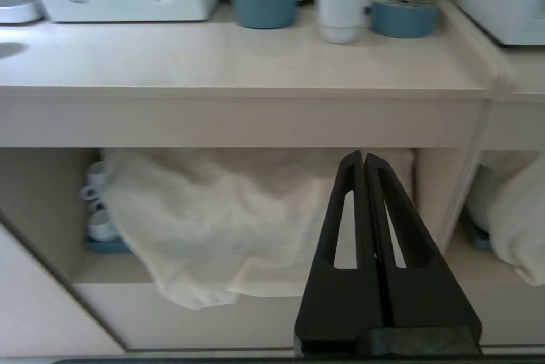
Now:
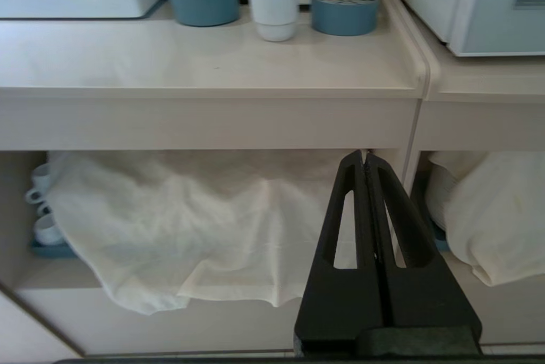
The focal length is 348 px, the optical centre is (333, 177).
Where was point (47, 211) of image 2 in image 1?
[100, 207]
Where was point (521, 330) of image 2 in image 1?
out of view
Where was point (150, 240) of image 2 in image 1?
[201, 237]
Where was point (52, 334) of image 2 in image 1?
[101, 327]
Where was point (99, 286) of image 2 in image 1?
[151, 281]
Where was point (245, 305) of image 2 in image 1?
[289, 301]
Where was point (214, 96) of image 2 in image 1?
[293, 95]
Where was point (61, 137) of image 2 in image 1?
[141, 135]
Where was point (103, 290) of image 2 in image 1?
[156, 285]
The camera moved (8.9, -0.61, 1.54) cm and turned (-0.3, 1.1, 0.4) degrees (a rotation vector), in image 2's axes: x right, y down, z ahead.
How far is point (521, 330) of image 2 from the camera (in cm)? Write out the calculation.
Match in image 1: out of view, so can't triangulate
Depth ≈ 98.7 cm
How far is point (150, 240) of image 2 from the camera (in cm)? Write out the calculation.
Match in image 1: (201, 237)
Lens distortion: small
With the camera's turn undone = (201, 237) rotated by (0.3, -1.1, -0.4) degrees = (194, 237)
Disparity in x = 194 - 150 = 44 px
Pixels from centre = 194 - 333 = -139 px
Depth = (focal length × move right - pixels from centre × move ahead) / disparity = (348 × 8.9 - (-139) × 1.54) / 44 = (3097.2 - (-214.06)) / 44 = 3311.26 / 44 = 75.3 cm
